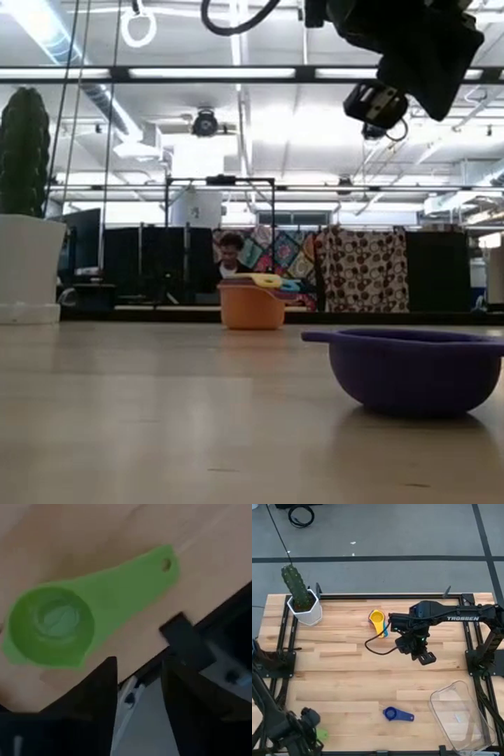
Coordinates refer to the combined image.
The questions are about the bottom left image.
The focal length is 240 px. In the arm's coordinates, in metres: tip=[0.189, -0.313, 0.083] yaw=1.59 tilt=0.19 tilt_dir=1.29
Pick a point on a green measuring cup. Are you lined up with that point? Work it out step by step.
Green measuring cup: at (51, 627)
Going straight down, the gripper lands at: (115, 612)
Gap right in the image: about -0.051 m
Gap up in the image: about -0.014 m
Image right, in the arm's axes = (cos(yaw), sin(yaw)) = (cos(1.59), sin(1.59)) = (-0.019, 1.000)
Image up, in the arm's axes = (-sin(yaw), cos(yaw)) = (-1.000, -0.019)
Move = gap right * image right + gap up * image up = -0.051 * (-0.019, 1.000) + (-0.014) * (-1.000, -0.019) = (0.015, -0.051) m
Goal = tip + move = (0.189, -0.313) + (0.015, -0.051) = (0.204, -0.364) m
Distance to move = sqrt(0.015^2 + (-0.051)^2) = 0.053 m
Lined up (within 0.02 m)? 0.053 >= 0.02, so no
